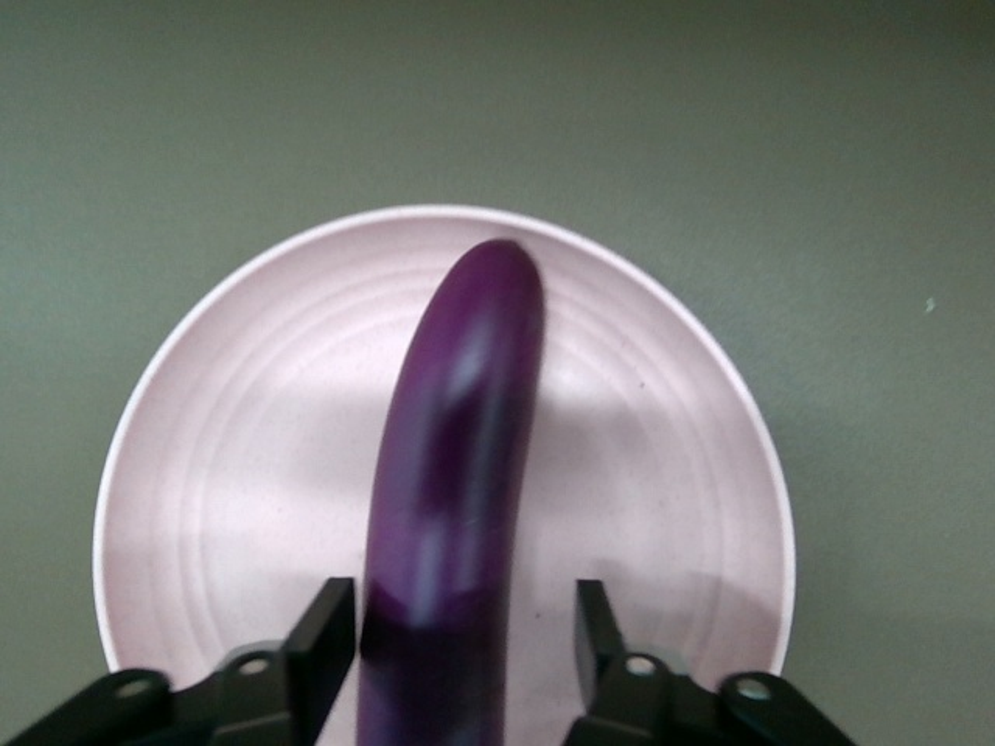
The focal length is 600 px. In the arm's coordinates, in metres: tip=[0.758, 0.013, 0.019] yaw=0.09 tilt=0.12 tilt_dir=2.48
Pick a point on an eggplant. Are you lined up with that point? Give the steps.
Eggplant: at (451, 465)
Spot straight below the gripper: (464, 607)
Error right in the picture ≈ 0.000 m
Error up in the picture ≈ 0.041 m
Picture right, in the arm's axes = (cos(yaw), sin(yaw)) = (cos(0.09), sin(0.09)) = (0.996, 0.090)
Picture up, in the arm's axes = (-sin(yaw), cos(yaw)) = (-0.090, 0.996)
Move = error right × picture right + error up × picture up = 0.000 × (0.996, 0.090) + 0.041 × (-0.090, 0.996) = (-0.004, 0.041) m
Goal = tip + move = (0.758, 0.013) + (-0.004, 0.041) = (0.754, 0.054) m
Distance to move = √((-0.004)² + 0.041²) = 0.041 m
Lined up (within 0.02 m)? 0.041 ≥ 0.02, so no
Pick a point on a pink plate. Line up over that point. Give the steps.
Pink plate: at (233, 505)
Spot straight below the gripper: (464, 607)
Error right in the picture ≈ -0.074 m
Error up in the picture ≈ 0.024 m
Picture right, in the arm's axes = (cos(yaw), sin(yaw)) = (cos(0.09), sin(0.09)) = (0.996, 0.090)
Picture up, in the arm's axes = (-sin(yaw), cos(yaw)) = (-0.090, 0.996)
Move = error right × picture right + error up × picture up = -0.074 × (0.996, 0.090) + 0.024 × (-0.090, 0.996) = (-0.076, 0.017) m
Goal = tip + move = (0.758, 0.013) + (-0.076, 0.017) = (0.682, 0.030) m
Distance to move = √((-0.076)² + 0.017²) = 0.078 m
Lined up before the move (within 0.02 m)? 0.078 ≥ 0.02, so no
